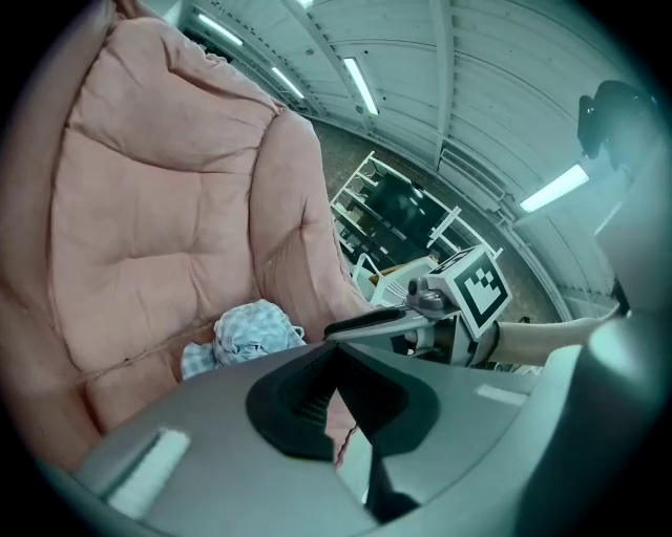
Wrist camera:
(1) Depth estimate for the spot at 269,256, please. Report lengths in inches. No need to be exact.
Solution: 13
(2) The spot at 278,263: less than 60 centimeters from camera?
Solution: Yep
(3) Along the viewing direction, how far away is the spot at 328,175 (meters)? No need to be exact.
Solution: 3.96
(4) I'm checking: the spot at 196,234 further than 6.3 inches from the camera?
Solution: Yep
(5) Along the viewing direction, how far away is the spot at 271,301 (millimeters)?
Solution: 333
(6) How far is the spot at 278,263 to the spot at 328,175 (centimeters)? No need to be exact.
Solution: 437
